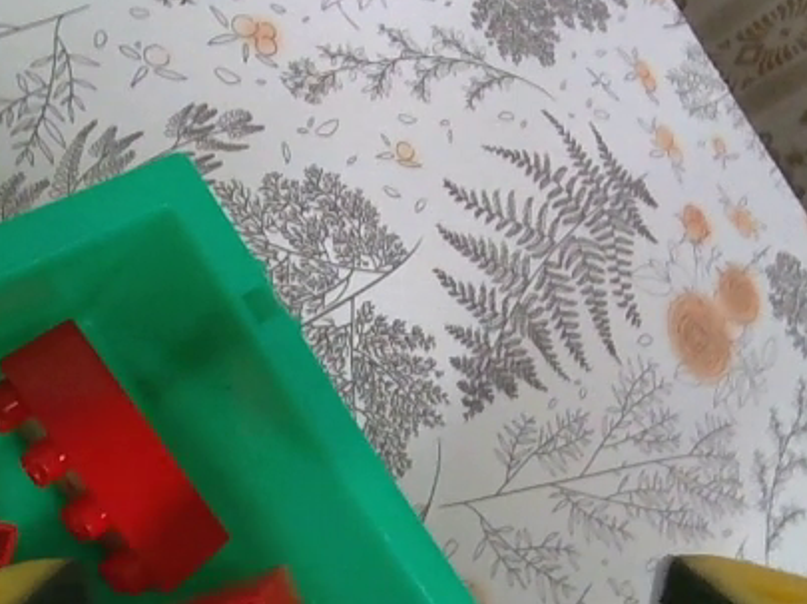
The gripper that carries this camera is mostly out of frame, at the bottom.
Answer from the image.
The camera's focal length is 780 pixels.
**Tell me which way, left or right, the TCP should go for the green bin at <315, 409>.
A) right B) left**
B

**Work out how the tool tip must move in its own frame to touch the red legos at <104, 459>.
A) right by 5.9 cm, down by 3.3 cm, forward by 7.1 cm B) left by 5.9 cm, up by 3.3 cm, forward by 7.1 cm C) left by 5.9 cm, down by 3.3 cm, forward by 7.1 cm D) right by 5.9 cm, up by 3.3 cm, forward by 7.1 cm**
C

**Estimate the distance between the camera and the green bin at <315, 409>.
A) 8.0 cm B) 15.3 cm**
B

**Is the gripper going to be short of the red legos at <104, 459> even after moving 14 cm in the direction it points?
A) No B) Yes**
A

